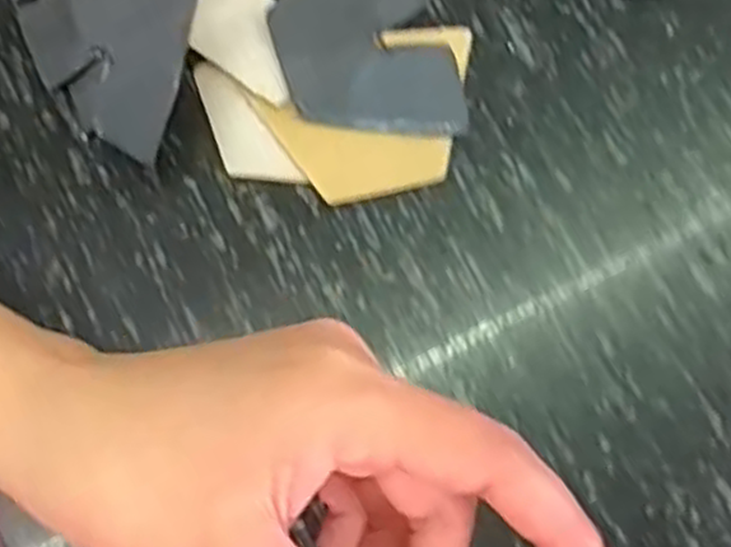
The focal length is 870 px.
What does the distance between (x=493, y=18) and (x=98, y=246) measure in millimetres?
163

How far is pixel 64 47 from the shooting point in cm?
29.6

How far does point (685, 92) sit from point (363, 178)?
0.395 feet

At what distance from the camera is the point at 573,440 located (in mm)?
281

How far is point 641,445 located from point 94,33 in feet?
0.740

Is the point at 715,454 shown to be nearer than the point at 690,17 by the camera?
Yes

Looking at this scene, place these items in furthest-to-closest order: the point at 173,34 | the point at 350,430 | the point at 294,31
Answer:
the point at 294,31
the point at 173,34
the point at 350,430

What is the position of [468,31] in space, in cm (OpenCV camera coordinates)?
(3.6, -8.7, 31.5)

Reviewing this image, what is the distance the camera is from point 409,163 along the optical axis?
29.9 centimetres

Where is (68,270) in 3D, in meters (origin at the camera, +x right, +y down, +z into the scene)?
(-0.099, -0.001, 0.285)

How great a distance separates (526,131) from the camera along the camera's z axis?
309 millimetres

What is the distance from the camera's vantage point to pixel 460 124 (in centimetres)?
30.6

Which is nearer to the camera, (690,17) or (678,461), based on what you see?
(678,461)

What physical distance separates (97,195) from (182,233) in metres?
0.033

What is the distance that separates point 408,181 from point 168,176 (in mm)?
82

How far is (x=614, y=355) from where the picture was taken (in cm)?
28.8

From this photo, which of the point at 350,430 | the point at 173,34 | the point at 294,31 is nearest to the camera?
the point at 350,430

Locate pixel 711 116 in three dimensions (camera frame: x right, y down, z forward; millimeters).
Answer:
(122, -55, 314)

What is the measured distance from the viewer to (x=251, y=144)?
298mm

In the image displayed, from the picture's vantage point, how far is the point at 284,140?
29.9 centimetres

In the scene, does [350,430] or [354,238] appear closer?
[350,430]

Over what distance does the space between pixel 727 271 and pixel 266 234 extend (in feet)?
0.511

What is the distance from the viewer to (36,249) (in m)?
0.284
